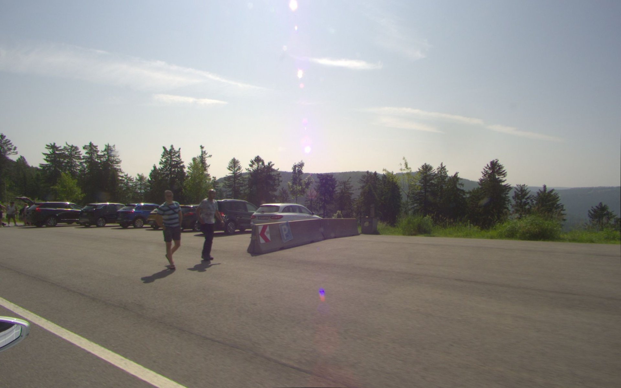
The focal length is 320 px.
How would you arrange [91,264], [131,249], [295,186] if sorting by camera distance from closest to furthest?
[91,264]
[131,249]
[295,186]

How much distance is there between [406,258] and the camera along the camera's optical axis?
8.37 metres

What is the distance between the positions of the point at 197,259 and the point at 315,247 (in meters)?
3.86

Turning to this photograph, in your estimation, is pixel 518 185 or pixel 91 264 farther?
pixel 518 185

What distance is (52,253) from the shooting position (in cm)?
937

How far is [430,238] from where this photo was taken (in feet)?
47.8

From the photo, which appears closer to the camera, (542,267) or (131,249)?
(542,267)

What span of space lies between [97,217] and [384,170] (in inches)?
742

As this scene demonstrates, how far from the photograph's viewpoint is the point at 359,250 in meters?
9.76

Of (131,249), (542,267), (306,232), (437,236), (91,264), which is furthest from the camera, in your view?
(437,236)

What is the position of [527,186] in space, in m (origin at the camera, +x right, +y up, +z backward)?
(50.99, 3.00, -74.96)

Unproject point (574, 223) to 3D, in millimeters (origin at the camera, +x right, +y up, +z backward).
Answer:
(11606, -992, -13959)

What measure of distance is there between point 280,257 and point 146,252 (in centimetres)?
421

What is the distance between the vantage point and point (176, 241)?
7.47 m

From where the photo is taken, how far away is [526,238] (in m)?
13.5

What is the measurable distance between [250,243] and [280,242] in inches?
72.3

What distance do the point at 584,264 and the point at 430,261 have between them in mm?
3538

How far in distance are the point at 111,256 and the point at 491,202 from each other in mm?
81658

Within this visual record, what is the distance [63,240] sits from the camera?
41.3 feet

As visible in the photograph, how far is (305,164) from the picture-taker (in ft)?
69.5

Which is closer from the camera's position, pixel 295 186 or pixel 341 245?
pixel 341 245

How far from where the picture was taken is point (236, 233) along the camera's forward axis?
15.8 meters

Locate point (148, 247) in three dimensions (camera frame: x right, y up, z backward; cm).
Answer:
(-536, -151, -1050)
